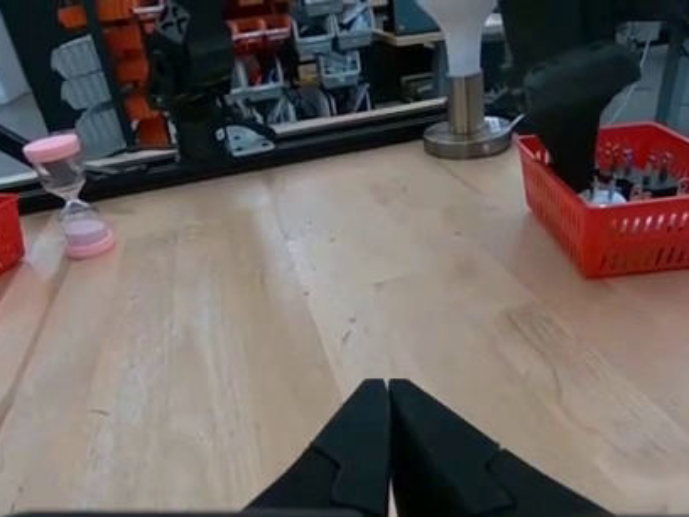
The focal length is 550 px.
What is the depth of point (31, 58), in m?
2.383
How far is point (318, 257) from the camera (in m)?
0.434
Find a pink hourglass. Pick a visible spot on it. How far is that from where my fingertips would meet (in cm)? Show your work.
Where the fingertips would meet: at (385, 400), depth ~ 10.9 cm
Pink hourglass: at (53, 152), depth ~ 44.3 cm
Forward = object depth - fingertip depth = 44.3 - 10.9 = 33.4 cm
Right of the fingertips ~ -23.8 cm
Down from the fingertips ~ -14.4 cm
Distance = sqrt(forward**2 + right**2 + down**2) = sqrt(33.4**2 + (-23.8)**2 + (-14.4)**2) = 43.5 cm
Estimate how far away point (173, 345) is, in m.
0.354
